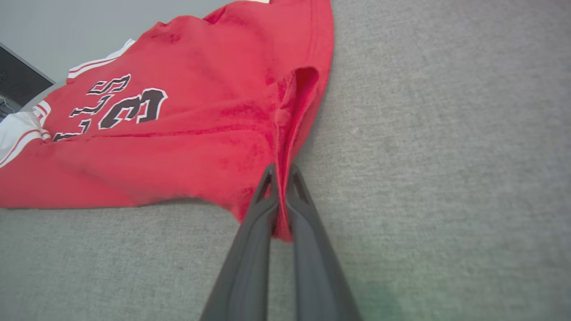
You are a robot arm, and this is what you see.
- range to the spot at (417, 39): 133 mm
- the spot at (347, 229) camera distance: 92 mm
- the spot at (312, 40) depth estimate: 157 mm
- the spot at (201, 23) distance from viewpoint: 234 mm
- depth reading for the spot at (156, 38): 262 mm
